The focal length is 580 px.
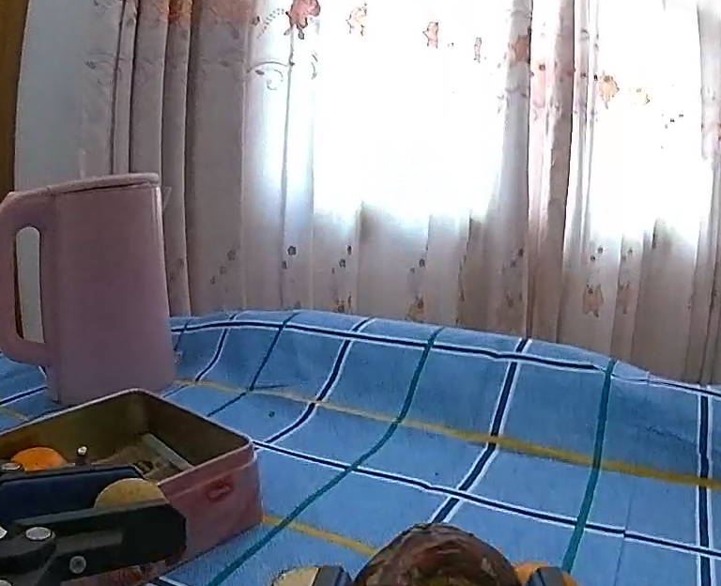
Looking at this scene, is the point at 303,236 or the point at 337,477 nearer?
the point at 337,477

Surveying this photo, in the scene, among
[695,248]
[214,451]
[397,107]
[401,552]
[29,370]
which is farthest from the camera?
[695,248]

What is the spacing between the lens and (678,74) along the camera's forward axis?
1789 mm

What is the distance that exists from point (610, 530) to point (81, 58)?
1.161 m

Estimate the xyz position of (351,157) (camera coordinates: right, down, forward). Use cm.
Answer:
(-2.5, -31.4, 130.4)

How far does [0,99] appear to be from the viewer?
1002 mm

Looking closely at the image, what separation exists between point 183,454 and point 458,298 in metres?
1.181

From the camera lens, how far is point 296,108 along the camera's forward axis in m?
1.205

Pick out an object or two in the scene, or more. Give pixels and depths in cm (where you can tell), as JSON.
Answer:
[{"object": "tin", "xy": [204, 483], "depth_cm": 27.7}, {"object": "pale fruit", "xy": [130, 494]}, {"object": "kettle", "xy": [91, 276], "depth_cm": 50.3}, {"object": "cloth", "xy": [711, 539], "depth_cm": 26.7}]

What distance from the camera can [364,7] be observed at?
4.097ft

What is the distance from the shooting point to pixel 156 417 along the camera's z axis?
391 mm

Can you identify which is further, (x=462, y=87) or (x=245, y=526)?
(x=462, y=87)

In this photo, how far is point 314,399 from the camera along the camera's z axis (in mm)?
486

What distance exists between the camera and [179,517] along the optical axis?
15.6 cm

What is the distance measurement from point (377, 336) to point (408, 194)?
0.925 m

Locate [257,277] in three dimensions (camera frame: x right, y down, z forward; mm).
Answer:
(-218, -38, 1221)

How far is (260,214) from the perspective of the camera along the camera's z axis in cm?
121.2

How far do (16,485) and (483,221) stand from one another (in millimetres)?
1446
